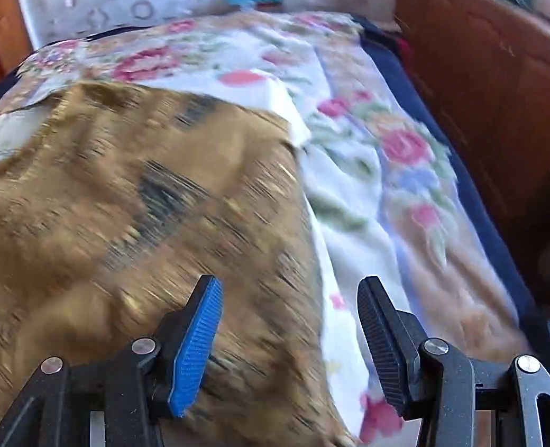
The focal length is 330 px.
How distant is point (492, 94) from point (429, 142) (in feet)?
2.024

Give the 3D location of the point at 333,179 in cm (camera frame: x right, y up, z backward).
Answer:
(9.9, 7.4, -54.2)

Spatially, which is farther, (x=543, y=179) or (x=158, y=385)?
(x=543, y=179)

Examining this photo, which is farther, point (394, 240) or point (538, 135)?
point (538, 135)

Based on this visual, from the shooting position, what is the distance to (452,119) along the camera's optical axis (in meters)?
1.210

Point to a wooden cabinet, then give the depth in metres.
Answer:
[530, 97], 0.717 metres

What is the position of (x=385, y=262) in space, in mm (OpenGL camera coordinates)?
(150, -55, -429)

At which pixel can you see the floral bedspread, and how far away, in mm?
(377, 171), 554 mm

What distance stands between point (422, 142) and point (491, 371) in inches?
24.85

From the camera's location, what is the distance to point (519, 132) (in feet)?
2.649

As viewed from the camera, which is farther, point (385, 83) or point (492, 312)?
point (385, 83)

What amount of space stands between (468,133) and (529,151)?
36.3 cm

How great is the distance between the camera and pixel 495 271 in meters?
0.403

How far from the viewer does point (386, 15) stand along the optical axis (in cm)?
166.4

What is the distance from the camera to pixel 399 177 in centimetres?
54.3

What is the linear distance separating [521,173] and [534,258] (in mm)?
297

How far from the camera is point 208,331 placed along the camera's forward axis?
9.9cm

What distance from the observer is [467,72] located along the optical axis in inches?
40.67

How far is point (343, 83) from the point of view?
0.750m
